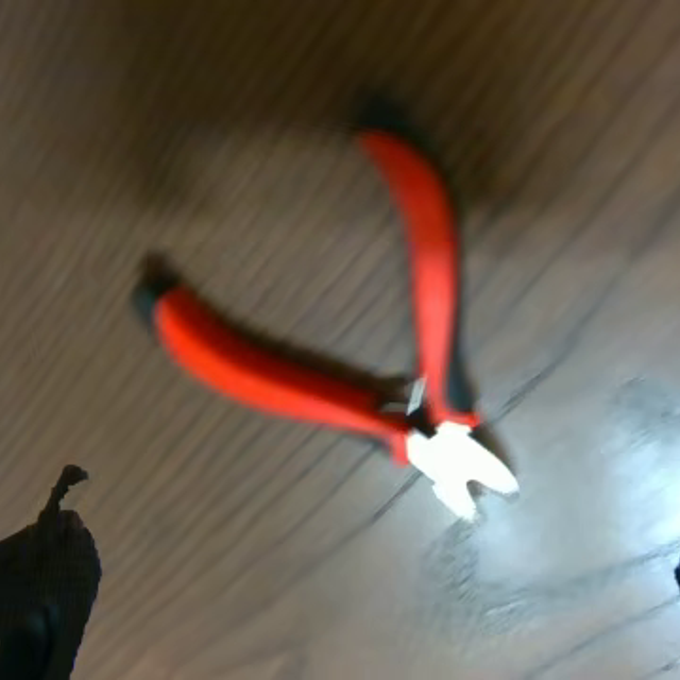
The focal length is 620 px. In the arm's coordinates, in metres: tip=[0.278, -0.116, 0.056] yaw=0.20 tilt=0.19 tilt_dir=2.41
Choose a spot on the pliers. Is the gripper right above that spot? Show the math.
Pliers: at (424, 431)
Spot straight below the gripper: (414, 402)
Gap right in the picture ≈ 0.003 m
Gap up in the picture ≈ -0.008 m
Picture right, in the arm's axes = (cos(yaw), sin(yaw)) = (cos(0.20), sin(0.20)) = (0.980, 0.199)
Picture up, in the arm's axes = (-sin(yaw), cos(yaw)) = (-0.199, 0.980)
Move = gap right × picture right + gap up × picture up = 0.003 × (0.980, 0.199) + (-0.008) × (-0.199, 0.980) = (0.005, -0.007) m
New position = tip + move = (0.278, -0.116) + (0.005, -0.007) = (0.283, -0.123) m
Length of the move = √(0.005² + (-0.007)²) = 0.009 m
Lined up (within 0.02 m)? 0.009 < 0.02, so yes
